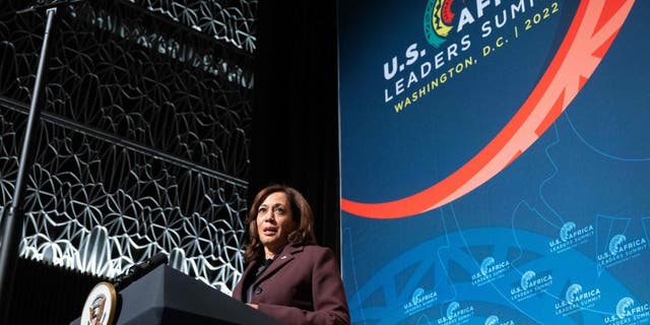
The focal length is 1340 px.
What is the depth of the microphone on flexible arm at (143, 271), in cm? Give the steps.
Endpoints: (113, 285), (167, 255)
Actual span ≈ 19.1 cm
Span in pixels = √((167 − 113)² + (285 − 255)²) = 62 px
Depth = focal length × actual span / span in pixels = 1340 × 19.1 / 62 = 412.8 cm
